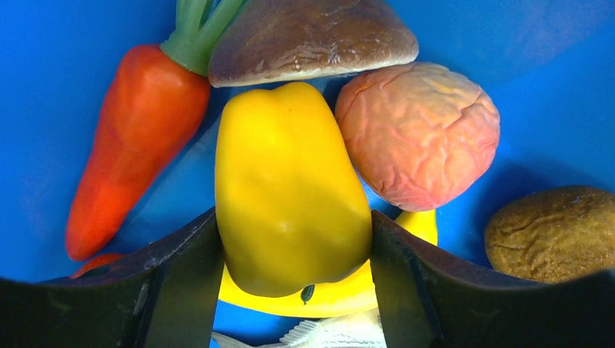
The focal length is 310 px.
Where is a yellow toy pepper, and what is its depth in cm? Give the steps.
Location: (293, 217)
Opposite edges: (267, 90), (307, 285)
Size in pixels = √((307 − 267)² + (285 − 90)²) = 199 px
Physical size ≈ 7.5 cm
Depth = focal length × physical size / size in pixels = 310 × 7.5 / 199 = 11.7 cm
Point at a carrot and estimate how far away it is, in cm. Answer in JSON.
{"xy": [157, 98], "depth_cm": 12.8}
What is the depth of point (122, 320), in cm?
6.2
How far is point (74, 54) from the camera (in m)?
0.15
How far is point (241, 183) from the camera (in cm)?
11.3
